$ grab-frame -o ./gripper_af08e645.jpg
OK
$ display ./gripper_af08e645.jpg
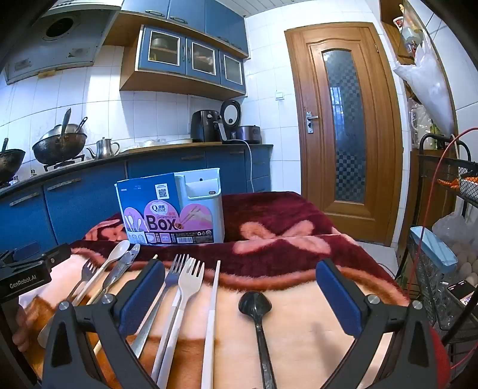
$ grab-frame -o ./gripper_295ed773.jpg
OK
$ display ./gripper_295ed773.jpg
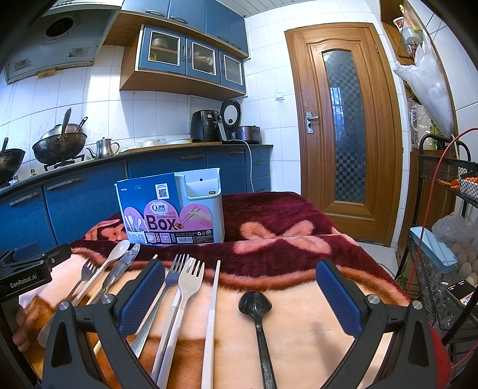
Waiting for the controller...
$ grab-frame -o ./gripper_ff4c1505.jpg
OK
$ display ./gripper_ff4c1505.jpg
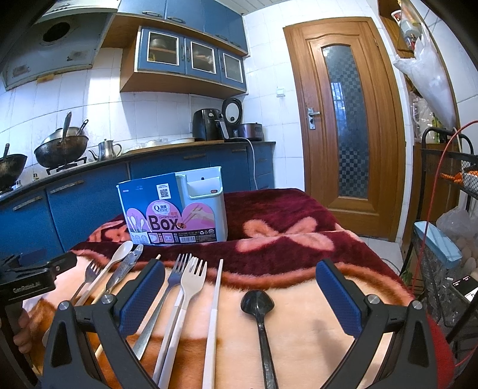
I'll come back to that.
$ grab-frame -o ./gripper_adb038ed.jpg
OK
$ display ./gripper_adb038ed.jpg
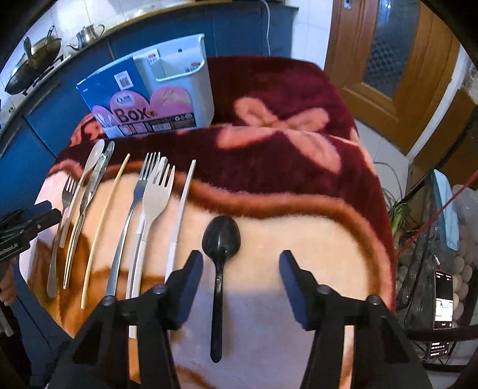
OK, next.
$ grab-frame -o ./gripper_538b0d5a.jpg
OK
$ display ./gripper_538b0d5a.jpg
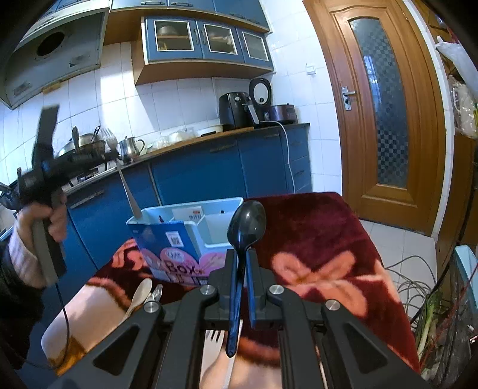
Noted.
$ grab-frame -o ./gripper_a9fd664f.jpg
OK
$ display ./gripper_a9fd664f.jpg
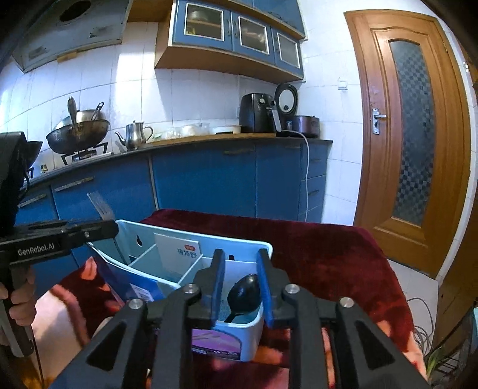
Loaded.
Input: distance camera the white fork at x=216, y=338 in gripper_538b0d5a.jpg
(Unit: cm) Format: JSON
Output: {"estimate_cm": 17.0}
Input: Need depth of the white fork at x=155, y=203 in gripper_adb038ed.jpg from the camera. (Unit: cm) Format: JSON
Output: {"estimate_cm": 16.0}
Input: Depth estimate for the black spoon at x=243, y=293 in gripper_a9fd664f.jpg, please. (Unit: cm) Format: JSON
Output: {"estimate_cm": 13.9}
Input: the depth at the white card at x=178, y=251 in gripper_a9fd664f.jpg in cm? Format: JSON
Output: {"estimate_cm": 17.6}
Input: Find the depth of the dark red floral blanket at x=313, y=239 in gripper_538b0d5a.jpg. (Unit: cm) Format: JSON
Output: {"estimate_cm": 30.9}
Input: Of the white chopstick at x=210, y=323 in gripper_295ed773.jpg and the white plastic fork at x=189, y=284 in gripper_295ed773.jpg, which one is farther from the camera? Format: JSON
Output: {"estimate": "white plastic fork"}
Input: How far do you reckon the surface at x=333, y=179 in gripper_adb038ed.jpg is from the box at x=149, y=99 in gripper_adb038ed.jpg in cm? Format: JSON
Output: {"estimate_cm": 22.1}
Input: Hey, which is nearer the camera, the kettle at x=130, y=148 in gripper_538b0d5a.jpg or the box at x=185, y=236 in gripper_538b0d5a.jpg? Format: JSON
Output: {"estimate": "box"}
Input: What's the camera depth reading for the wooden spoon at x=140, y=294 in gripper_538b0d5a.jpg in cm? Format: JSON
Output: {"estimate_cm": 24.2}
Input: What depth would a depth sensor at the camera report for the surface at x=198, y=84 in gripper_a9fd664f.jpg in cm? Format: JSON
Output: {"estimate_cm": 101.0}
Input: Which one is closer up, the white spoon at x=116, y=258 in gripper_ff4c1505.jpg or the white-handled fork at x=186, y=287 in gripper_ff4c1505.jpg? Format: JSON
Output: {"estimate": "white-handled fork"}
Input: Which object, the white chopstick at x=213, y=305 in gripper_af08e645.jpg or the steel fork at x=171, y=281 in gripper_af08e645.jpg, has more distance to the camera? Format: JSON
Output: {"estimate": "steel fork"}
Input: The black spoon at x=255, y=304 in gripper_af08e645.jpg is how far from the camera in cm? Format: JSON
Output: {"estimate_cm": 14.4}
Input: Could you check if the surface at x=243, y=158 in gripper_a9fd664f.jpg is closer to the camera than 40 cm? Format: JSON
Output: {"estimate": false}
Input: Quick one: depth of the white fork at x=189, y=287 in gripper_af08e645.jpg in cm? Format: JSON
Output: {"estimate_cm": 17.6}
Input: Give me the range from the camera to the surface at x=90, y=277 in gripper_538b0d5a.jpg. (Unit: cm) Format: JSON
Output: {"estimate_cm": 52.4}
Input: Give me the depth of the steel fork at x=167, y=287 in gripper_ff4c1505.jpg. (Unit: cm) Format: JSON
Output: {"estimate_cm": 18.1}
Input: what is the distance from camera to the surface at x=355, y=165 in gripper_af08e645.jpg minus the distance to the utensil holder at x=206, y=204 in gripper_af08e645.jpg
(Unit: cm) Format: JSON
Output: {"estimate_cm": 89.8}
